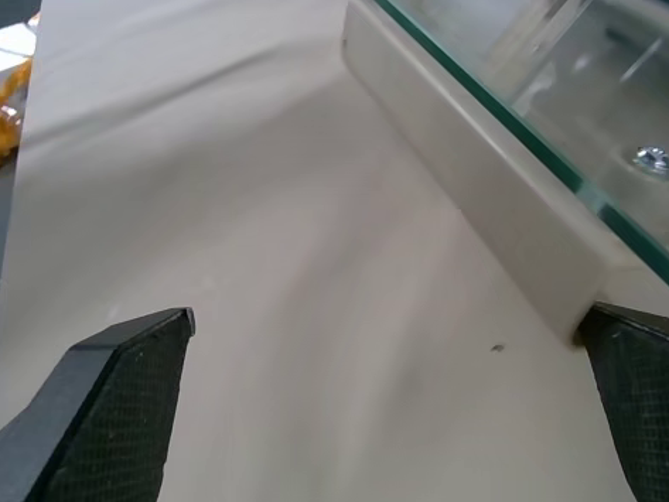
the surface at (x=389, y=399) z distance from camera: 15cm
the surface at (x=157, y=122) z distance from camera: 27cm
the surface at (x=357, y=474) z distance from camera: 13cm
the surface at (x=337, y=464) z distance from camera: 14cm
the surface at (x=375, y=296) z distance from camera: 17cm
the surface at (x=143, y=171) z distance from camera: 25cm
